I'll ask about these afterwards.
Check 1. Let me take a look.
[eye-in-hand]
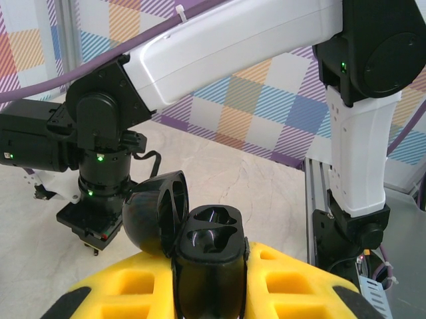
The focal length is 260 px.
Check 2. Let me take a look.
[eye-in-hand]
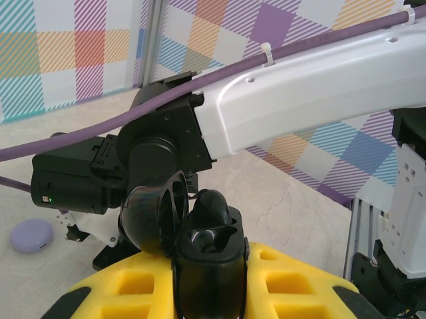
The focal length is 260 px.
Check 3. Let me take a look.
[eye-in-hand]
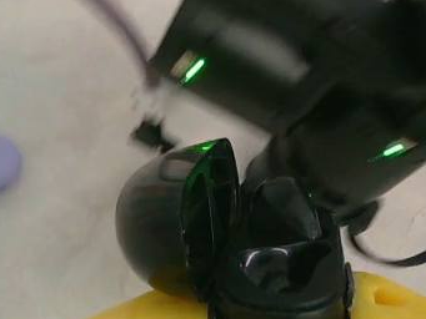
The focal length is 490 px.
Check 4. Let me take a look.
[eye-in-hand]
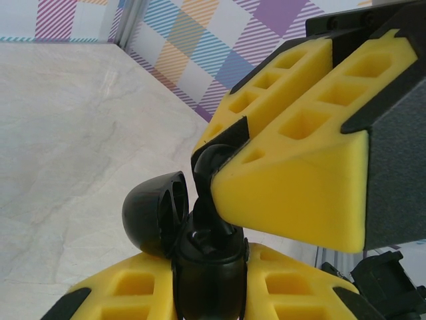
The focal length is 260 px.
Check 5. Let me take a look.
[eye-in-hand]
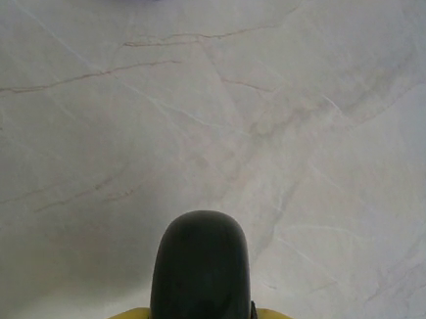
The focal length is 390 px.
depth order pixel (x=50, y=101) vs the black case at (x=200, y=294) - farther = Pixel (x=50, y=101).
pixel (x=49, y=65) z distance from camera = 104 millimetres.
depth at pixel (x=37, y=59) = 102 millimetres.
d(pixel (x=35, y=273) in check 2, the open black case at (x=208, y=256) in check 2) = 368 millimetres.
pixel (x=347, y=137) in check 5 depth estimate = 197 millimetres.
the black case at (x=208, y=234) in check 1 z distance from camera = 81 millimetres.
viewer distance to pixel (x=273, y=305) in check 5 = 160 millimetres.
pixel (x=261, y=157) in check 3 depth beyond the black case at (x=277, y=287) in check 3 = 179 millimetres.
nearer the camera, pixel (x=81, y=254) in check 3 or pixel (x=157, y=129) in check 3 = Pixel (x=157, y=129) in check 3.
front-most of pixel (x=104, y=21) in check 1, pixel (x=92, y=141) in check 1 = Pixel (x=92, y=141) in check 1.
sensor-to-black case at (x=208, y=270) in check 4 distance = 65 millimetres.
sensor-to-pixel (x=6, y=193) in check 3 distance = 372 millimetres.
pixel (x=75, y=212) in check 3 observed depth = 379 millimetres.
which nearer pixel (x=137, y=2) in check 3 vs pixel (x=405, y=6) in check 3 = Pixel (x=405, y=6) in check 3.
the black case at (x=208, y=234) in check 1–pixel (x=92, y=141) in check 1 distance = 194 millimetres.
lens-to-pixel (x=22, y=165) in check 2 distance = 462 millimetres.
